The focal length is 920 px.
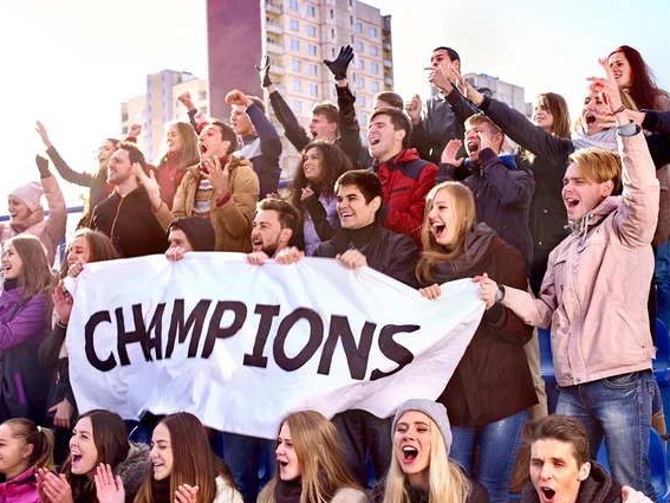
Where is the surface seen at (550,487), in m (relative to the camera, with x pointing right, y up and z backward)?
(0.90, -0.98, -3.84)

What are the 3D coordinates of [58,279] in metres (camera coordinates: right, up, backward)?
(-2.02, -0.21, -6.75)

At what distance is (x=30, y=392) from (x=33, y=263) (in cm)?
92

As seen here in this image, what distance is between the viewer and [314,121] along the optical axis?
7171 mm

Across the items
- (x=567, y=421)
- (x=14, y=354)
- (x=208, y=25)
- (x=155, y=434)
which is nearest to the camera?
(x=567, y=421)

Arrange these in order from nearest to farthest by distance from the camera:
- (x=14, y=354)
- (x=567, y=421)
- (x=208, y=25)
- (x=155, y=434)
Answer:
(x=567, y=421) < (x=155, y=434) < (x=14, y=354) < (x=208, y=25)

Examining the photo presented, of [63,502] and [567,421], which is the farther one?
[63,502]

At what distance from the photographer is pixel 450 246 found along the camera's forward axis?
4871 mm

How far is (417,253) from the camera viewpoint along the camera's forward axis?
5192mm

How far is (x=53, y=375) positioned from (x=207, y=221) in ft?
5.25

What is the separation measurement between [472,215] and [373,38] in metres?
26.6

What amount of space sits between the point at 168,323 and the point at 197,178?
4.84 feet

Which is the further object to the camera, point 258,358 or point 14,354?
point 14,354

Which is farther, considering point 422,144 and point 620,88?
point 422,144

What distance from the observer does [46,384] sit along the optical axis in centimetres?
658

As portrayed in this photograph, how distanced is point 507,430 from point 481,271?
829 millimetres

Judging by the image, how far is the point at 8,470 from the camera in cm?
591

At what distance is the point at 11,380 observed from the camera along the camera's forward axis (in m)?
6.47

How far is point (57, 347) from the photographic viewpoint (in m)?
6.29

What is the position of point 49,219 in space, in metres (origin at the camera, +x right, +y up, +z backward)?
(-2.48, 0.28, -8.01)

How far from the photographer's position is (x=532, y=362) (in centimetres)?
517

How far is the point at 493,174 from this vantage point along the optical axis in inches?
212

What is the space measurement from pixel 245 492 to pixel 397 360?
4.00ft
